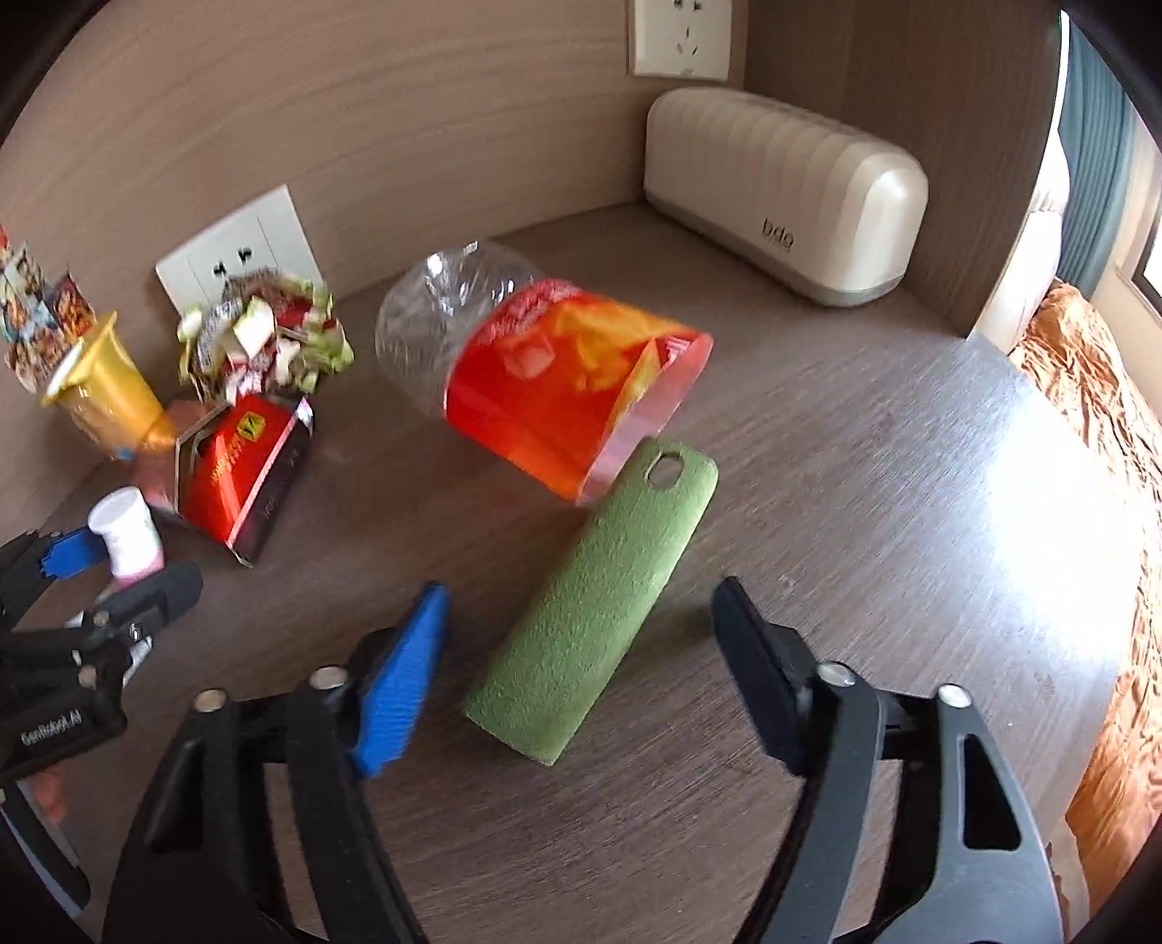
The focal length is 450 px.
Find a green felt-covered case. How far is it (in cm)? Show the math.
Location: (596, 602)
Endpoints: (555, 566), (642, 625)
Apparent size = √((642 − 555)² + (625 − 566)²) = 105 px
Physical size ≈ 2.5 cm
Distance = focal length × physical size ÷ apparent size = 450 × 2.5 ÷ 105 = 10.7 cm
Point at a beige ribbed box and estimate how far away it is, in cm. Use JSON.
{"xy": [784, 195], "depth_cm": 17.4}
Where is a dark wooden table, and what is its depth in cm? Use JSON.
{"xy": [871, 522], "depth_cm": 13.4}
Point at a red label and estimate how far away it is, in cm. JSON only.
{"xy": [552, 369], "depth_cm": 11.8}
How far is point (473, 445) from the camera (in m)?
0.159
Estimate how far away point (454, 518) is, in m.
0.143
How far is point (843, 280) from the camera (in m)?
0.181
